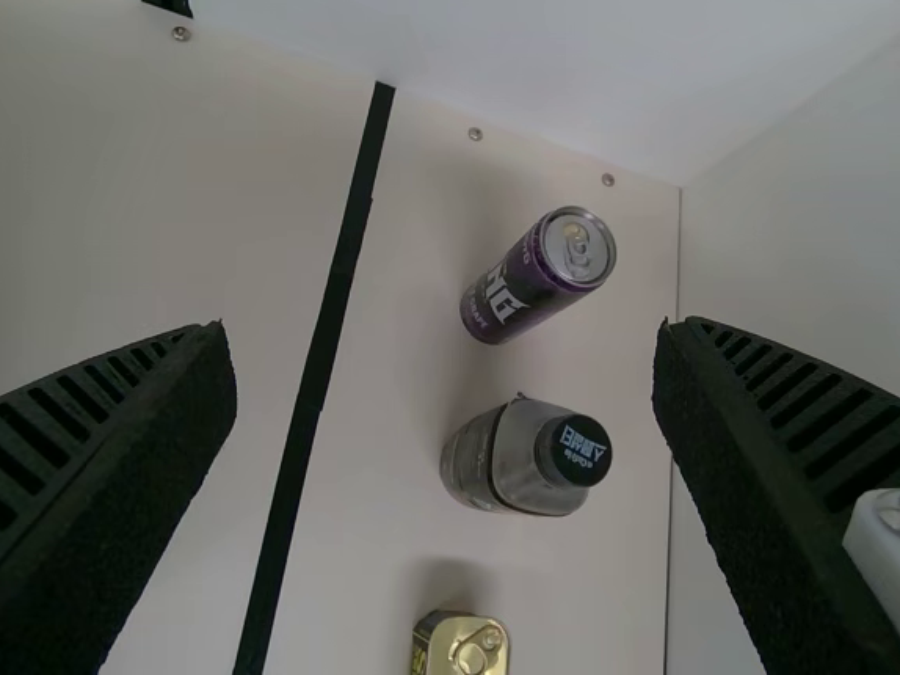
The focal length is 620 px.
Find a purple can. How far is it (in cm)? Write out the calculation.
Location: (562, 259)
Endpoints: (510, 249), (564, 306)
Apparent span = sqrt((564 - 510)^2 + (306 - 249)^2) = 79 px
Actual span ≈ 5.1 cm
Distance from the camera = focal length * actual span / apparent span = 620 * 5.1 / 79 = 40.0 cm
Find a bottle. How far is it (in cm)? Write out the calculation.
Location: (530, 456)
Endpoints: (510, 510), (544, 403)
Apparent span = sqrt((544 - 510)^2 + (510 - 403)^2) = 112 px
Actual span ≈ 6.5 cm
Distance from the camera = focal length * actual span / apparent span = 620 * 6.5 / 112 = 36.0 cm
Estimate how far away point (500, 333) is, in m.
0.476
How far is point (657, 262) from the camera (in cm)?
59.8
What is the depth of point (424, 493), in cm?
45.4
